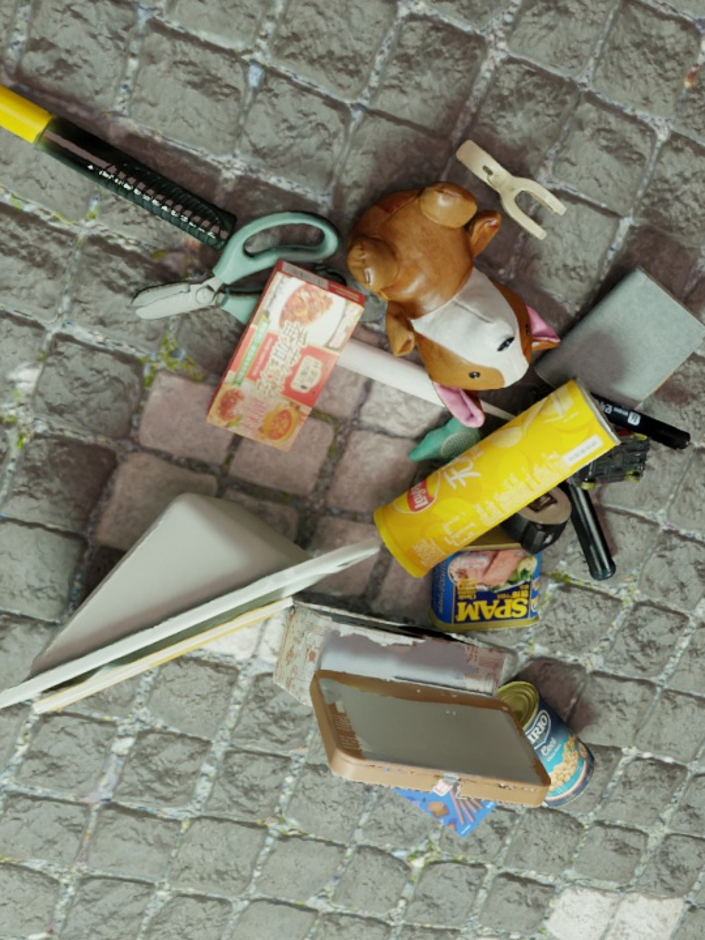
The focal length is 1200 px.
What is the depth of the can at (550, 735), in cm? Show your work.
Edge pixels: (518, 680), (571, 799)
True size parallel to the image plane ≈ 12.9 cm
Apparent size = √((571 - 518)² + (799 - 680)²) = 130 px
Depth = focal length · true size / apparent size = 1200 · 12.9 / 130 = 119.1 cm
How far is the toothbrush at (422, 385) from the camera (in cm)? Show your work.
Edge pixels: (342, 351), (511, 419)
True size parallel to the image plane ≈ 15.7 cm
Apparent size = √((511 - 342)² + (419 - 351)²) = 182 px
Depth = focal length · true size / apparent size = 1200 · 15.7 / 182 = 103.5 cm
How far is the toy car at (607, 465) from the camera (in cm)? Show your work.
Edge pixels: (584, 489), (648, 438)
True size parallel to the image plane ≈ 7.4 cm
Apparent size = √((648 - 584)² + (489 - 438)²) = 82 px
Depth = focal length · true size / apparent size = 1200 · 7.4 / 82 = 108.3 cm
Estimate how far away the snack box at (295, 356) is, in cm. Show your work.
Edge pixels: (323, 277), (248, 439)
True size parallel to the image plane ≈ 14.4 cm
Apparent size = √((323 - 248)² + (439 - 277)²) = 179 px
Depth = focal length · true size / apparent size = 1200 · 14.4 / 179 = 96.5 cm
